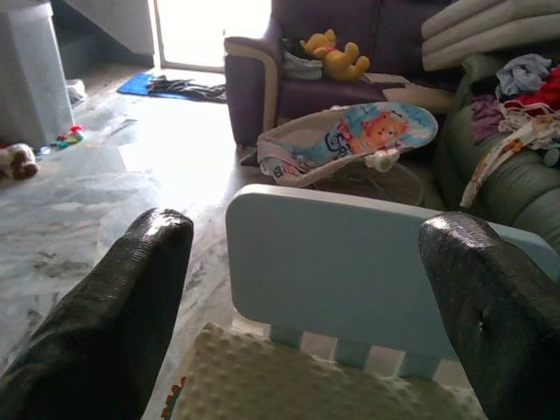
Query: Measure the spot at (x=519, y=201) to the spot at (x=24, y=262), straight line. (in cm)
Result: 141.7 centimetres
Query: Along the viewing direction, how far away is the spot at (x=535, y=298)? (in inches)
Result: 2.4 inches
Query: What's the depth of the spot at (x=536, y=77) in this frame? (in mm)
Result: 1138 millimetres
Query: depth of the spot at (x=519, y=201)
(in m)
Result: 0.945 metres
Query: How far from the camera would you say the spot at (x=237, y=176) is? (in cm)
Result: 151.7 centimetres
